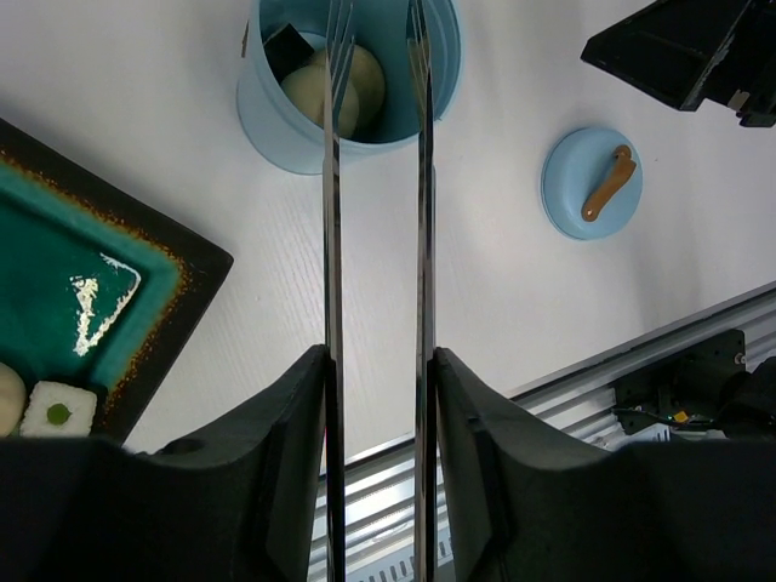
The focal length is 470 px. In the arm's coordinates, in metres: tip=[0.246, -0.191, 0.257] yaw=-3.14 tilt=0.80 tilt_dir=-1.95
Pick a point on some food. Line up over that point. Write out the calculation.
Food: at (61, 411)
Spot straight below the gripper: (276, 278)
Error right in the image ≈ -0.146 m
Error up in the image ≈ -0.082 m
Image right, in the arm's axes = (cos(yaw), sin(yaw)) = (cos(-3.14), sin(-3.14)) = (-1.000, -0.002)
Image up, in the arm's axes = (-sin(yaw), cos(yaw)) = (0.002, -1.000)
Move = error right · image right + error up · image up = -0.146 · (-1.000, -0.002) + (-0.082) · (0.002, -1.000) = (0.146, 0.082) m
Goal = tip + move = (0.246, -0.191) + (0.146, 0.082) = (0.392, -0.109) m
Distance to move = √(0.146² + 0.082²) = 0.167 m
Lined up before moving (within 0.02 m)? 0.167 ≥ 0.02, so no
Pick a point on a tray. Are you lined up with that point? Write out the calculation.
Tray: at (109, 284)
Spot straight below the gripper: (276, 278)
Error right in the image ≈ -0.117 m
Error up in the image ≈ -0.001 m
Image right, in the arm's axes = (cos(yaw), sin(yaw)) = (cos(-3.14), sin(-3.14)) = (-1.000, -0.002)
Image up, in the arm's axes = (-sin(yaw), cos(yaw)) = (0.002, -1.000)
Move = error right · image right + error up · image up = -0.117 · (-1.000, -0.002) + (-0.001) · (0.002, -1.000) = (0.117, 0.001) m
Goal = tip + move = (0.246, -0.191) + (0.117, 0.001) = (0.363, -0.190) m
Distance to move = √(0.117² + 0.001²) = 0.117 m
Lined up (within 0.02 m)? 0.117 ≥ 0.02, so no
